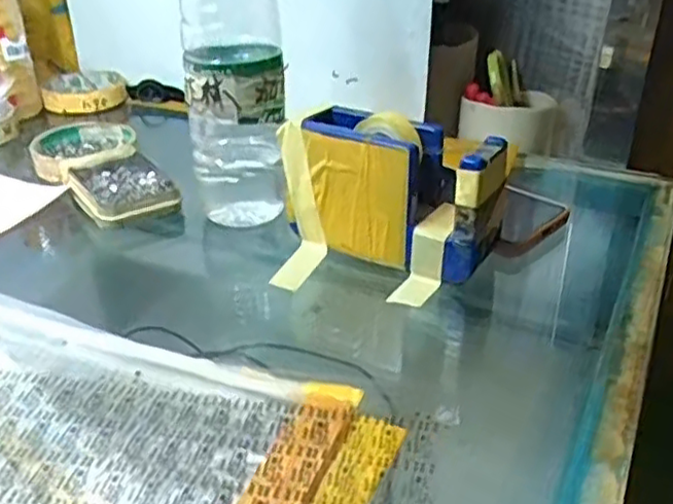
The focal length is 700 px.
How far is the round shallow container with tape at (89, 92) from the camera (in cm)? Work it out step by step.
Endpoints: (41, 96), (126, 86)
Actual size ≈ 9.1 cm
Apparent size = √((126 - 41)² + (96 - 86)²) = 86 px
Distance from the camera = focal length · actual size / apparent size = 700 · 9.1 / 86 = 74.1 cm
